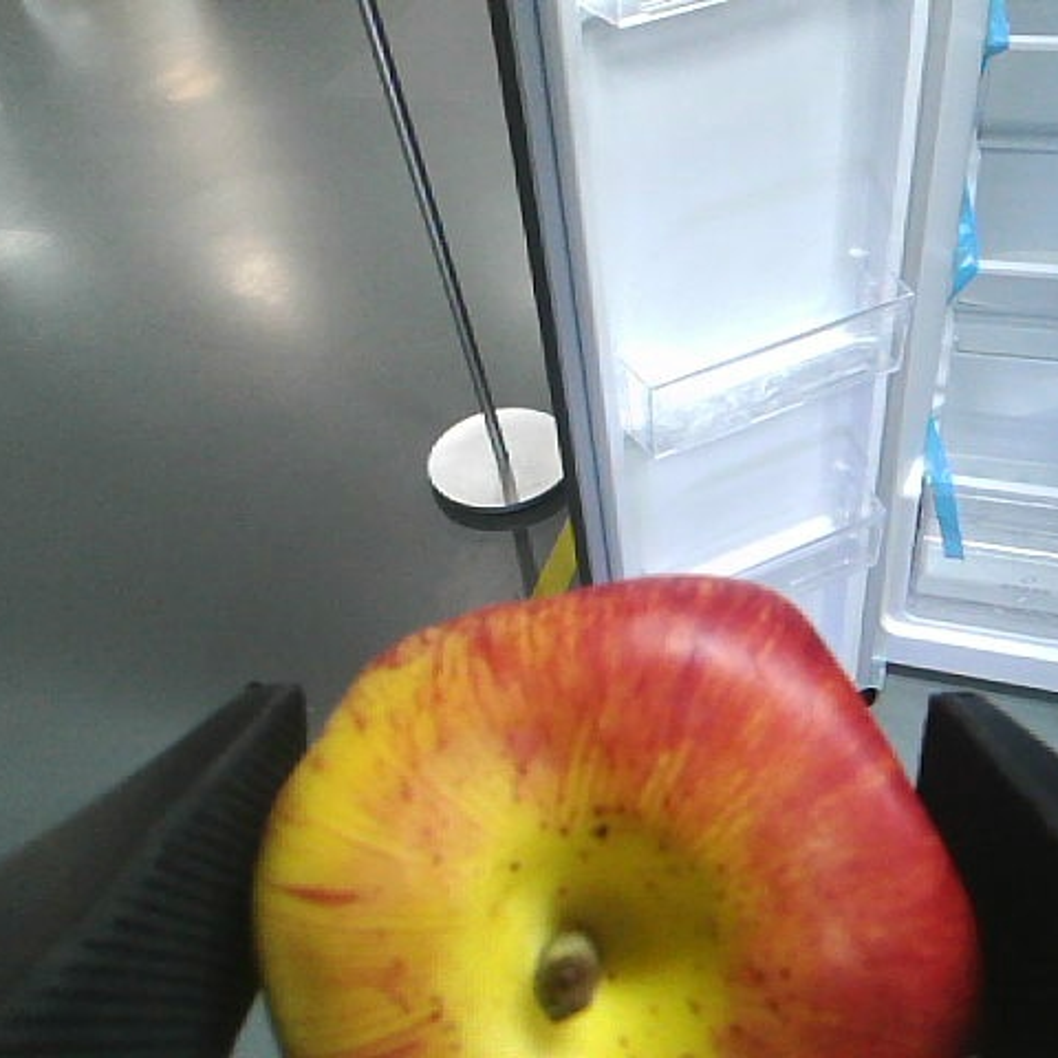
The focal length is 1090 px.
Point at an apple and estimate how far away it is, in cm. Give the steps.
Position in the image: (607, 821)
Endpoints: (272, 817), (926, 817)
Apparent size = 926 − 272 = 654 px
Actual size ≈ 5.7 cm
Depth = focal length × actual size / apparent size = 1090 × 5.7 / 654 = 9.5 cm
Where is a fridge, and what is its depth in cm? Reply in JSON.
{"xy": [871, 395], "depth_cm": 110.7}
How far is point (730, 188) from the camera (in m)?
0.917
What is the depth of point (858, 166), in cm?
95.7
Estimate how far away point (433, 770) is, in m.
0.094
